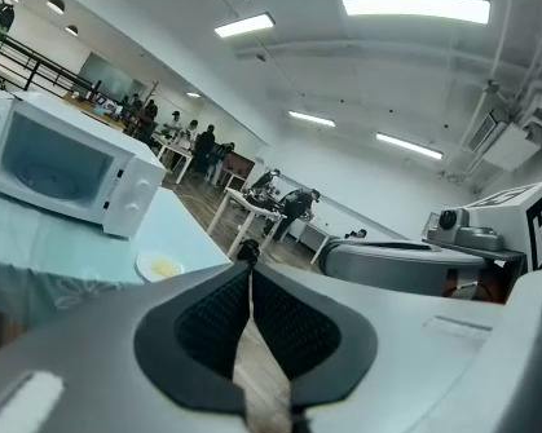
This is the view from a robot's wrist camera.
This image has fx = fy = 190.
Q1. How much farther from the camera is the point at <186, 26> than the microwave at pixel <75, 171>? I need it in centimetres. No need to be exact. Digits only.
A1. 191

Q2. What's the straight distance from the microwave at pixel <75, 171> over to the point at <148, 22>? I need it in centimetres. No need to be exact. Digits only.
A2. 380

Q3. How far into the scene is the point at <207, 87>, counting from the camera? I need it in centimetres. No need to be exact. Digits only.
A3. 353

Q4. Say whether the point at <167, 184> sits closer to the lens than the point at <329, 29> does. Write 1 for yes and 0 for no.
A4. 0

